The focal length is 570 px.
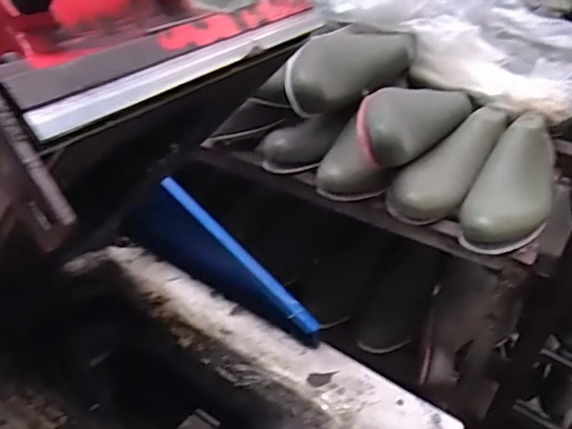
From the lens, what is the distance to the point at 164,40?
0.380m

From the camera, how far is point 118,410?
671 mm

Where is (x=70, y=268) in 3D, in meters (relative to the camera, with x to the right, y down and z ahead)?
(-0.327, 0.081, 0.862)

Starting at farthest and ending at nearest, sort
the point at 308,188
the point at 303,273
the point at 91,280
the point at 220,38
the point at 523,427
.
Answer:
the point at 523,427 > the point at 303,273 > the point at 91,280 > the point at 308,188 > the point at 220,38

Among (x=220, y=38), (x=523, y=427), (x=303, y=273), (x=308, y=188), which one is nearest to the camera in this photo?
(x=220, y=38)

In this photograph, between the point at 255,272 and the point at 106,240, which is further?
the point at 106,240

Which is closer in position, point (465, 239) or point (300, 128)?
point (465, 239)

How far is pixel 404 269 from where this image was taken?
0.915 metres

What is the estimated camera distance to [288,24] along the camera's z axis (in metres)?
0.466

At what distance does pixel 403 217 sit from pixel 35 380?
0.489 m

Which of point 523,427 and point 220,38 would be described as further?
point 523,427

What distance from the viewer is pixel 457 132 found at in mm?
731

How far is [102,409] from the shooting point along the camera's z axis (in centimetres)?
66.9

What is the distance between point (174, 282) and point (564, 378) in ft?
4.039

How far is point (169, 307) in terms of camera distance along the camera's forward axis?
808 mm

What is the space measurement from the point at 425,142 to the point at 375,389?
317mm

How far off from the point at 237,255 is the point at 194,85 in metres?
0.419

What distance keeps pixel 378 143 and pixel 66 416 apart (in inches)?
18.82

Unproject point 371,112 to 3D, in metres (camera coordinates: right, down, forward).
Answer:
(0.099, -0.118, 0.662)

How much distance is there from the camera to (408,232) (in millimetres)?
697

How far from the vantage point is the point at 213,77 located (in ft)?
1.347

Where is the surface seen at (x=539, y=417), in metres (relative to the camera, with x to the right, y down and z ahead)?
(0.701, 0.563, 1.575)

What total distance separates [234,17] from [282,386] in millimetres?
468
